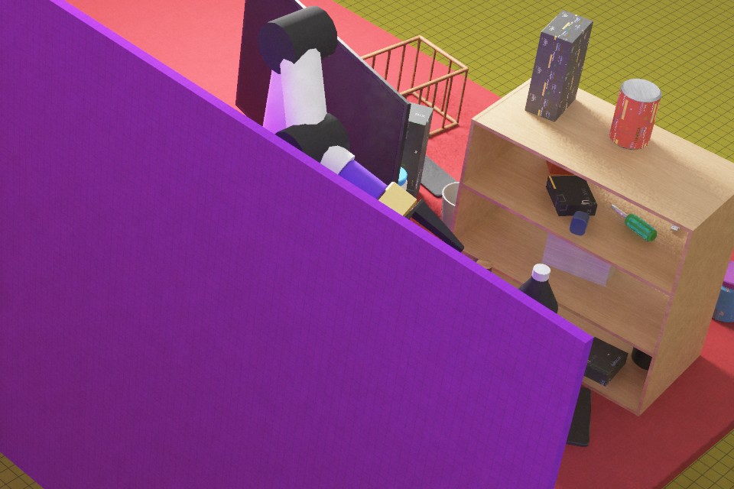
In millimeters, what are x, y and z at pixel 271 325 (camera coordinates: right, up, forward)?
(-163, -139, 3099)

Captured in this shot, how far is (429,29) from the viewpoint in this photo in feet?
18.441

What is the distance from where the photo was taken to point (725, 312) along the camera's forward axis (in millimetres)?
3589

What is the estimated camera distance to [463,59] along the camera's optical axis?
18.051 ft

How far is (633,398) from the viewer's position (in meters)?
3.384

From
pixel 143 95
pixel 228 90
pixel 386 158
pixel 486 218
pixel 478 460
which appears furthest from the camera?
pixel 228 90

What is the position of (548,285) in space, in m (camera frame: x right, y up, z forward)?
(0.318, -0.072, 3.175)

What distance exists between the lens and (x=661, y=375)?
335.7 centimetres

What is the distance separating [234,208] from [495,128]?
0.530 metres

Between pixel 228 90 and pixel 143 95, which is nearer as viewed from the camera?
pixel 143 95

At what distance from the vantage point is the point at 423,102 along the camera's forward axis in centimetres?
411.1

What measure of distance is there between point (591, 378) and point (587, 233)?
297mm

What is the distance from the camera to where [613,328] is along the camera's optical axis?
331.3 centimetres

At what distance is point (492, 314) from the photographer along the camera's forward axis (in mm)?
2711

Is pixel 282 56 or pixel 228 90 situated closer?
pixel 282 56

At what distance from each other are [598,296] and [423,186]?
23.81 inches

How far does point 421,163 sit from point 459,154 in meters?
0.234

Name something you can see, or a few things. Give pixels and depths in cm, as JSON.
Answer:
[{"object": "charger", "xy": [579, 223], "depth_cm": 327.0}, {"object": "box", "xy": [570, 195], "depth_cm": 333.8}]
